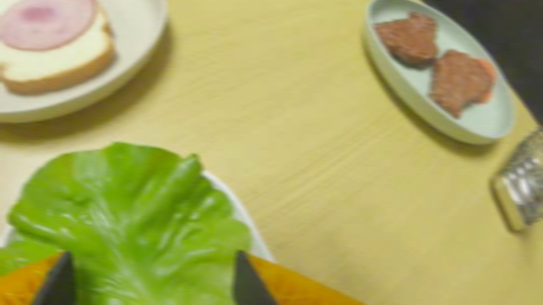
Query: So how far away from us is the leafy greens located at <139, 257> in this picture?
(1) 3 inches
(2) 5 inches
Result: (2)
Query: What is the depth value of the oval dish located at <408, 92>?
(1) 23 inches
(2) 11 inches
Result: (2)
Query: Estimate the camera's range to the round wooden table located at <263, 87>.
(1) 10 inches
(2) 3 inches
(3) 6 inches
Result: (1)
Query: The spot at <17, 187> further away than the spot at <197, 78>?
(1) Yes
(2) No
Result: (2)
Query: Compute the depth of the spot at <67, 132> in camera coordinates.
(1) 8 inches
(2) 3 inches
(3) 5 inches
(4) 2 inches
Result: (1)
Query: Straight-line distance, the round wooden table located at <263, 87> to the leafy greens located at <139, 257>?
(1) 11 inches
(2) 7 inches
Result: (2)
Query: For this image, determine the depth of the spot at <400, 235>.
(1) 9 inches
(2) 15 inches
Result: (1)
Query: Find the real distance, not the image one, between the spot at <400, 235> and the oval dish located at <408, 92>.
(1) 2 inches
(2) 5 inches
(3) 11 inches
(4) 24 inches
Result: (2)
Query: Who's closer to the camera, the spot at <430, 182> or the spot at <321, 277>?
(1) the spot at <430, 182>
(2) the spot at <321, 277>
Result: (2)
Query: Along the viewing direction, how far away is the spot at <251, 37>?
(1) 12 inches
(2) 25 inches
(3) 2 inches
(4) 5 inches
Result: (1)
